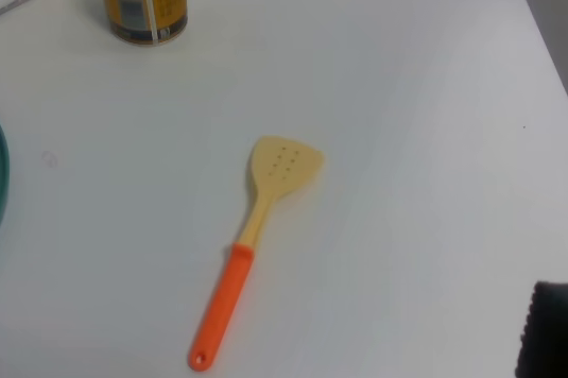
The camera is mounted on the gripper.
<question>Along the viewing direction, how far away is the orange-handled wooden spatula seen at (247, 247)? No need to be exact. Don't use digits.</question>
<answer>thirty-nine centimetres</answer>
